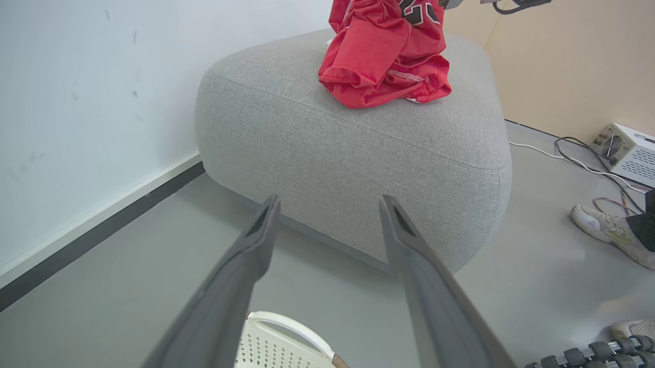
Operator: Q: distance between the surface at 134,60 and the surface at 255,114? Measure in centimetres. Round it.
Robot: 25 cm
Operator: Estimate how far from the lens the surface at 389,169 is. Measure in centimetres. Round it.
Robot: 35 cm
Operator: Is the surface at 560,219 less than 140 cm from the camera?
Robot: yep
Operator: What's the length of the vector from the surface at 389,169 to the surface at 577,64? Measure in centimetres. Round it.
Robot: 137 cm
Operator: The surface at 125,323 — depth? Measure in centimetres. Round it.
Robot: 39 cm
